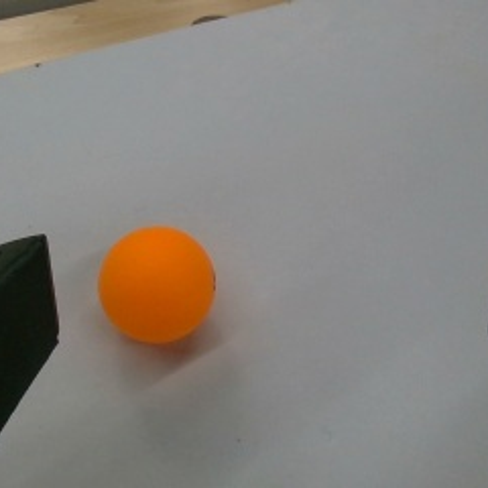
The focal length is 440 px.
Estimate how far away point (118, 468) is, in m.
0.14
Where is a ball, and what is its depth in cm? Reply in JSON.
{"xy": [157, 283], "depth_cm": 14.2}
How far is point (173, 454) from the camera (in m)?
0.14
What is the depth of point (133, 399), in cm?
15.1
